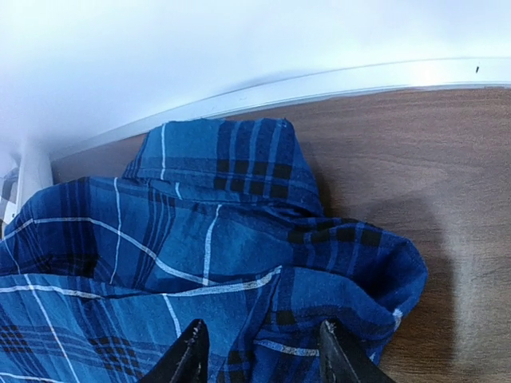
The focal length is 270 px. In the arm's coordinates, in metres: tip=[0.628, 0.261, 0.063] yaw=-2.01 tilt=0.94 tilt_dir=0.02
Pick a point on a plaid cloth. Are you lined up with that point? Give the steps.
Plaid cloth: pixel (211, 231)
Going straight down, the gripper lands at: (272, 332)
Offset right in the image: about -0.034 m
Offset up in the image: about 0.047 m
Image right, in the arm's axes = (cos(yaw), sin(yaw)) = (cos(-2.01), sin(-2.01)) = (-0.425, -0.905)
Image up, in the arm's axes = (-sin(yaw), cos(yaw)) = (0.905, -0.425)
Move = offset right * image right + offset up * image up = -0.034 * (-0.425, -0.905) + 0.047 * (0.905, -0.425) = (0.057, 0.011) m
Target = tip + move = (0.628, 0.261) + (0.057, 0.011) = (0.685, 0.272) m
Length of the move = sqrt(0.057^2 + 0.011^2) = 0.058 m
Lined up (within 0.02 m)? 0.058 >= 0.02, so no
